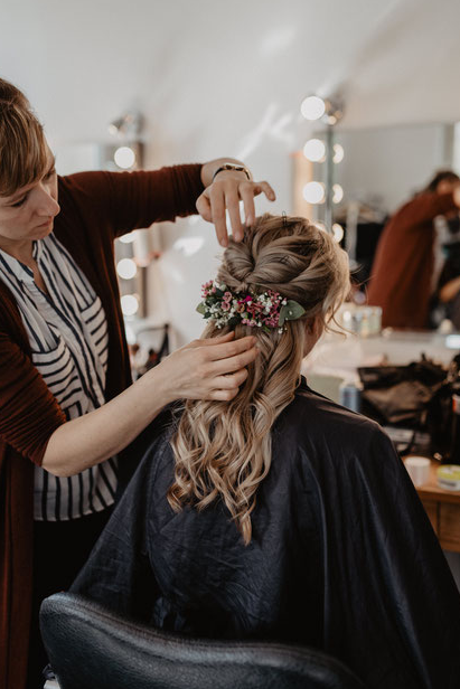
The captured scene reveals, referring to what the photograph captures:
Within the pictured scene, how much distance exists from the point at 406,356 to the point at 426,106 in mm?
771

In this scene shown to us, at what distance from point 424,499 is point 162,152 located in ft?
5.07

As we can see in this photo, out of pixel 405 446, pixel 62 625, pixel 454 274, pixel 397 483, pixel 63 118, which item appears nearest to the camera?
pixel 62 625

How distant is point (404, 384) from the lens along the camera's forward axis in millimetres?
1780

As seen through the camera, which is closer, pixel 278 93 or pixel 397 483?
pixel 397 483

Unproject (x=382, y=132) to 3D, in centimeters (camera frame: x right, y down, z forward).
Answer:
(48, -67, 214)

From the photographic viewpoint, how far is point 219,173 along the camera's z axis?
1185 millimetres

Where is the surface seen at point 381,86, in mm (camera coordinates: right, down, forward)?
(468, -801, 2109)

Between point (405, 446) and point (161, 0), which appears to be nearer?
point (405, 446)

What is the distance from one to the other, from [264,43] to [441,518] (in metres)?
1.57

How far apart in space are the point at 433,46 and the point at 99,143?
1.18 metres

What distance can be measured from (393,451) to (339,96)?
152 cm

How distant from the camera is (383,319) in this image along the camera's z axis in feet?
7.26

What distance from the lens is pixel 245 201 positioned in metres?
1.06

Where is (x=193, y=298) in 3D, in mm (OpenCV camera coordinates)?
(-138, -174, 2528)

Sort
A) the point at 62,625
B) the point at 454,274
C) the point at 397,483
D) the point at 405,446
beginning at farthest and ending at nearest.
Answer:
1. the point at 454,274
2. the point at 405,446
3. the point at 397,483
4. the point at 62,625

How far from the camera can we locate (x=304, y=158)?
7.36 feet

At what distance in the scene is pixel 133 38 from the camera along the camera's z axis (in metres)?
2.36

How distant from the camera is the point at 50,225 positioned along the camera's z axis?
997mm

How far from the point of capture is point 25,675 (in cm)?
106

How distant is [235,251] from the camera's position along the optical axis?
3.41 ft

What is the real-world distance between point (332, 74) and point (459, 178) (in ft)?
1.71

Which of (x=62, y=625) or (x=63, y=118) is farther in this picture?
(x=63, y=118)
